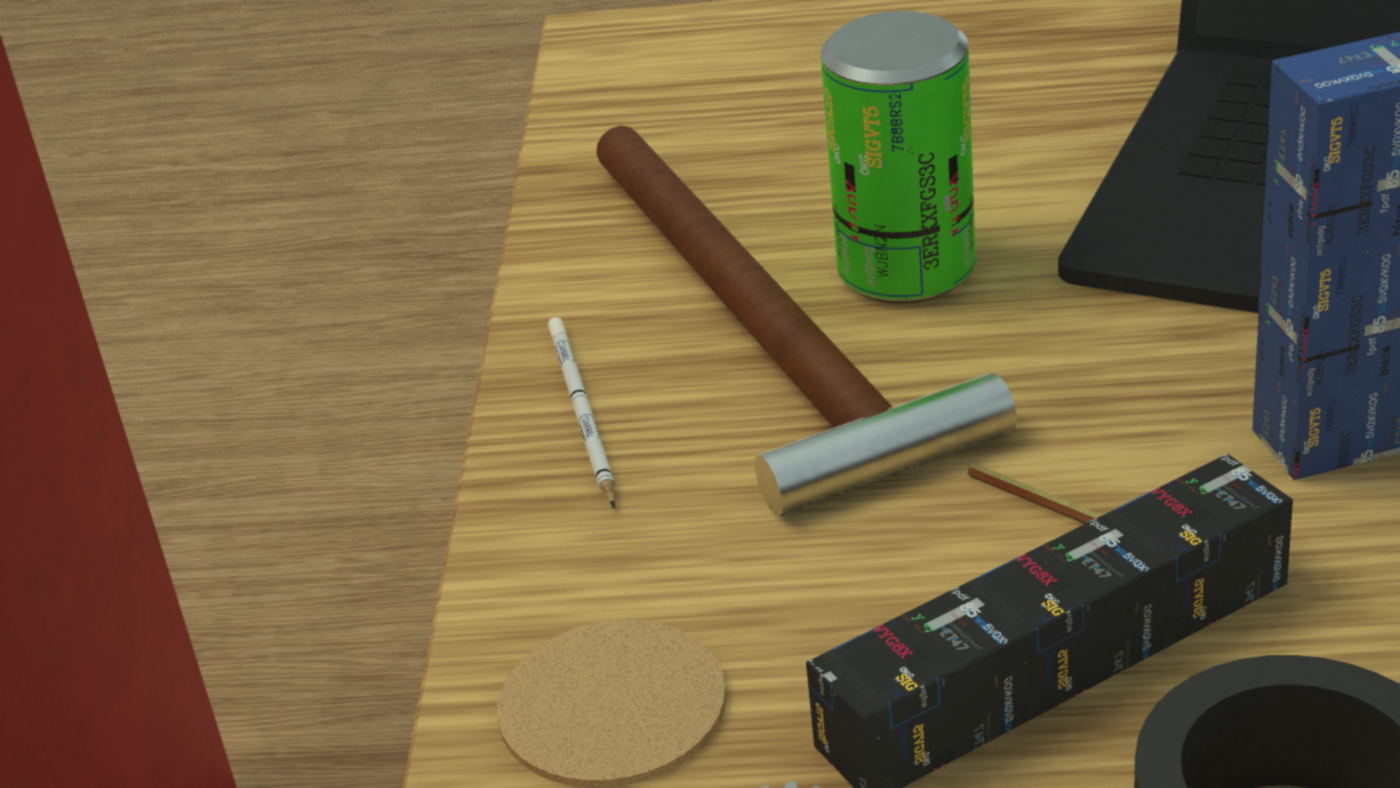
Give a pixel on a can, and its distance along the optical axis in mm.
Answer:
(900, 155), 991 mm

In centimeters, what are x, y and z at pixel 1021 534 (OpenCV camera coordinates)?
(13.0, 5.7, 89.8)

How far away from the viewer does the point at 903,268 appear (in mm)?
1025

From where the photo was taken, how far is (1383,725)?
734mm

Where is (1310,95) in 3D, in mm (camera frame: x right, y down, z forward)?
(223, -109, 812)

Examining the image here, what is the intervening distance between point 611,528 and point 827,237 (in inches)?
9.32

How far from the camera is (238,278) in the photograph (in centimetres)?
237.4

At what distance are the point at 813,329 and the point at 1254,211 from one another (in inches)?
9.02

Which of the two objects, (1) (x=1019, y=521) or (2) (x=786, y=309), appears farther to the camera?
(2) (x=786, y=309)

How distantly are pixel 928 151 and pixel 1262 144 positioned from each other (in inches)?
8.23

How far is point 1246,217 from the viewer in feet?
3.445

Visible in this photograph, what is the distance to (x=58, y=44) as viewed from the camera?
2896mm

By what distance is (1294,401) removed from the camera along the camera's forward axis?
0.888 m

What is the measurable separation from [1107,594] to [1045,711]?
5.0 centimetres

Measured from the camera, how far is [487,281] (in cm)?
231.9

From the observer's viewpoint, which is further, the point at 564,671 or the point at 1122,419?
the point at 1122,419

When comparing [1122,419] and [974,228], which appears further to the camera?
[974,228]

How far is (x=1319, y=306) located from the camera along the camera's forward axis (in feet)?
2.819
